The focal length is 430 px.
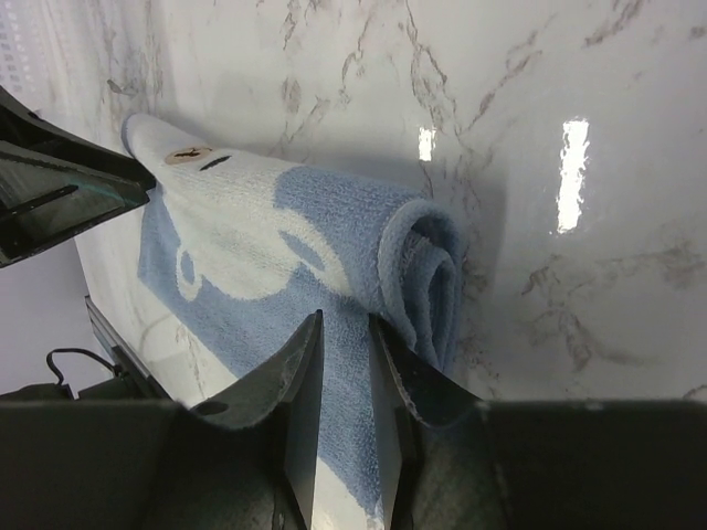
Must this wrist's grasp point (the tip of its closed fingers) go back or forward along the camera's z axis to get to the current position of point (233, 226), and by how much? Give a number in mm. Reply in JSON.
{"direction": "forward", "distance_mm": 32}

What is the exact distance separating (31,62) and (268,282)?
514 millimetres

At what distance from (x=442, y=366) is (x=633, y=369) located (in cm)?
5.2

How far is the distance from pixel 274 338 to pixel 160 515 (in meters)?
0.150

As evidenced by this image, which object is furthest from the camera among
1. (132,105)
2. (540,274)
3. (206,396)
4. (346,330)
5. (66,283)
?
(66,283)

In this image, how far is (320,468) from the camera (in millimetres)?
226

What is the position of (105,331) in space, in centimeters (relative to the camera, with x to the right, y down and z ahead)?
(-39.6, 10.6, 68.9)

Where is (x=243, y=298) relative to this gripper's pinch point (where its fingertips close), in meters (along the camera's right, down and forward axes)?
(-0.049, -0.005, 0.054)

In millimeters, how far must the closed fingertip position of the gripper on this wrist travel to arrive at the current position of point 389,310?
35

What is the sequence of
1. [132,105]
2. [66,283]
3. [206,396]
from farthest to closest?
[66,283] > [206,396] > [132,105]

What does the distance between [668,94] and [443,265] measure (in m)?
0.061

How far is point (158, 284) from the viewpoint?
29.2cm

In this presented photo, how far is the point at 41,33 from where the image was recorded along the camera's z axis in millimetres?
477

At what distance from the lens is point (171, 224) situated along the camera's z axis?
0.261 meters

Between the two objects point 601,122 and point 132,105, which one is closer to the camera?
point 601,122

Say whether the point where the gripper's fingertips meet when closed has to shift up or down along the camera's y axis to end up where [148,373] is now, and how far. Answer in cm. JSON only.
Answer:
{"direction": "down", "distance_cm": 11.1}

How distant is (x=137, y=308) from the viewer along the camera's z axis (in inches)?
18.30

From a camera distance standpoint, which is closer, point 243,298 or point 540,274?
point 540,274

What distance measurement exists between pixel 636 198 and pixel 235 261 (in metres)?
0.159

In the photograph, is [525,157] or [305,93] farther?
[305,93]

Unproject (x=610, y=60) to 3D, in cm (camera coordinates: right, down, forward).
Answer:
(5.1, -4.0, 8.3)

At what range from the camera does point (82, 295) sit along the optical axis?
0.786 meters

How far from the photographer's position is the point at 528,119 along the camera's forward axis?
9.8 centimetres

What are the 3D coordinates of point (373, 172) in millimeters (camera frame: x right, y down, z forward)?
(7, -30, 140)

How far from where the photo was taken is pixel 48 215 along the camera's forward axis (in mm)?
242

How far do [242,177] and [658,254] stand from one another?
5.20 inches

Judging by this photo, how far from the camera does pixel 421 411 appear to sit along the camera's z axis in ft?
0.238
